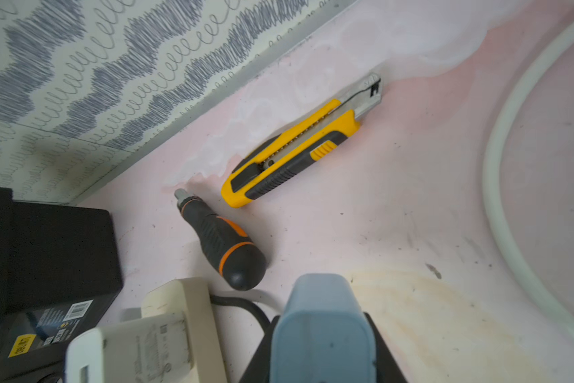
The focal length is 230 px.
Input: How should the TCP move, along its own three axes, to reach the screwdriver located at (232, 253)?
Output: Left: 2.6 in, down: 0.9 in, forward: 2.8 in
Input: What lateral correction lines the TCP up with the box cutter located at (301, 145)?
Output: Left: 0.5 in
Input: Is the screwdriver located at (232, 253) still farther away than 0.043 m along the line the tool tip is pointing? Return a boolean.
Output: True
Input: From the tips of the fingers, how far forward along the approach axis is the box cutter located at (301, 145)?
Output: 3.9 in
